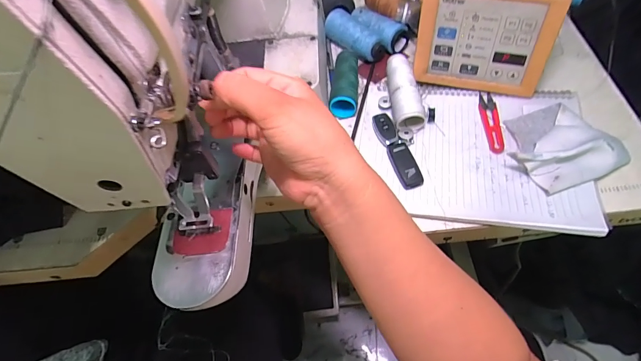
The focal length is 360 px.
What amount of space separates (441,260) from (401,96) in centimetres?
26.6

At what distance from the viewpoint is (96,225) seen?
0.484 meters

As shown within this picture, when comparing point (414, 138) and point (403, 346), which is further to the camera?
point (414, 138)

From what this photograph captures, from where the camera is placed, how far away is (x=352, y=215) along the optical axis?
0.833 ft

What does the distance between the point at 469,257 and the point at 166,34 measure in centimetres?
99.4

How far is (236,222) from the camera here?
334mm

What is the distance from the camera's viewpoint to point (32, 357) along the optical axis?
53.8cm

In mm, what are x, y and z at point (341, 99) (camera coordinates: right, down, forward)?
(31, -115, 507)

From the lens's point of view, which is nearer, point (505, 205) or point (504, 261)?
point (505, 205)

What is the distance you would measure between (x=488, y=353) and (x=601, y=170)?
303mm

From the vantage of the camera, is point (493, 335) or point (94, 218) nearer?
point (493, 335)

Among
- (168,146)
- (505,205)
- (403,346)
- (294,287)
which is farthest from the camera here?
(294,287)

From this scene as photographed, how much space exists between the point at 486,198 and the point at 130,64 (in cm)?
39.1

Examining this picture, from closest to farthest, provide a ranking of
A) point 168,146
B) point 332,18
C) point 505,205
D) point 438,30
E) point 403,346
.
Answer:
point 168,146, point 403,346, point 505,205, point 438,30, point 332,18

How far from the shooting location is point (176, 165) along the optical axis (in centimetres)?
26.8

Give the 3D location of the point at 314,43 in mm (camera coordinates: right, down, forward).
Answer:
(-7, -176, 457)

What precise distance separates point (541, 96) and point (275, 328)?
0.533 metres

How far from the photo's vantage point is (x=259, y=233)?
998 millimetres

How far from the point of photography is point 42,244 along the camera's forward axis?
47.9 cm

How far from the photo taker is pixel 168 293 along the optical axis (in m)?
0.306

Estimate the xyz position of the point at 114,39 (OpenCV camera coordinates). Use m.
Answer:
(-0.102, -0.071, 0.186)

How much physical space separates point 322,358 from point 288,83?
3.147 ft

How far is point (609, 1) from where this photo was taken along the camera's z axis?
838 millimetres
